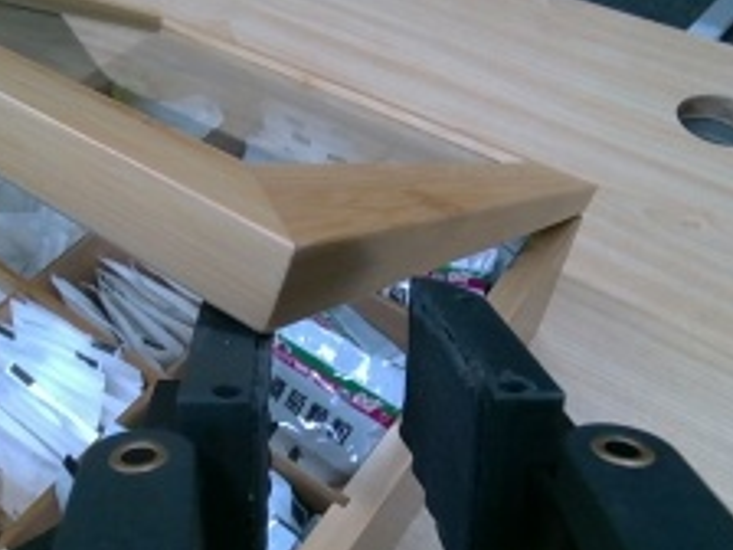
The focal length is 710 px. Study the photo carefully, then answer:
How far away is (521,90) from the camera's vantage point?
0.46 m

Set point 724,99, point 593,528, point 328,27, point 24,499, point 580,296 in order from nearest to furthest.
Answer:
point 593,528 → point 24,499 → point 580,296 → point 724,99 → point 328,27

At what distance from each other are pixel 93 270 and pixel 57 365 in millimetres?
51

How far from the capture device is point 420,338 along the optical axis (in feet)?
0.31

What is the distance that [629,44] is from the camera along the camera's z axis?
1.645 feet

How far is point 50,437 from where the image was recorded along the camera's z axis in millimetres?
217

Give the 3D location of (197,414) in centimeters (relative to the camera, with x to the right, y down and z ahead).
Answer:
(-1.7, 1.4, 7.2)

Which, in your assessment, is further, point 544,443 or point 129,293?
point 129,293

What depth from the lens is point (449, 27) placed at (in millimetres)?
506

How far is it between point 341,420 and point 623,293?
19.2 cm

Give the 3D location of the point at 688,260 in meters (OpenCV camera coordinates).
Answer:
(0.158, -0.007, 0.373)

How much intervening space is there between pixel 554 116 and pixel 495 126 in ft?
0.12

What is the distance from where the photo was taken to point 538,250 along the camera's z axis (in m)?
0.27

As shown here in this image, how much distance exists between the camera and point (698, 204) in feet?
1.31

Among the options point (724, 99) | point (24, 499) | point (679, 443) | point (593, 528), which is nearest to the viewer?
point (593, 528)

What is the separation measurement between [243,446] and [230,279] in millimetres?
24

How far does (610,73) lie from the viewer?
478mm

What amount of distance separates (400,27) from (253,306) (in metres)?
0.45

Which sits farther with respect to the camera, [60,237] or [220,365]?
[60,237]

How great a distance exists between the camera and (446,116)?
0.44m

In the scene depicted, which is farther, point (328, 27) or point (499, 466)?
point (328, 27)

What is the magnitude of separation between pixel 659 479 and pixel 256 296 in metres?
0.05

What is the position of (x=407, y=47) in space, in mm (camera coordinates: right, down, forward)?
(26, -153, 488)
